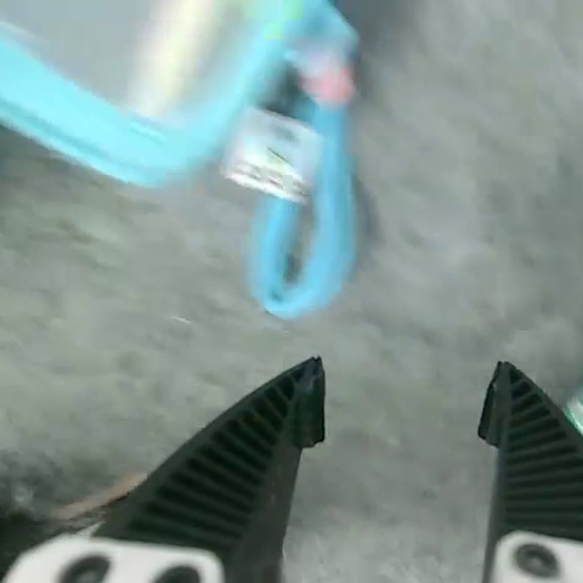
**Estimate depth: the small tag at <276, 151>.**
The small tag at <276, 151> sits 21.7 centimeters from the camera.

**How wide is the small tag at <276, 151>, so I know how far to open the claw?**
The span of the small tag at <276, 151> from edge to edge is 3.3 centimeters.

